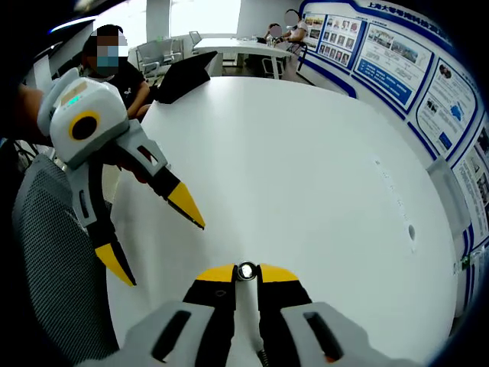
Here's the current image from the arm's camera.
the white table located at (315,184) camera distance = 10.1 inches
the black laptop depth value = 14.3 inches
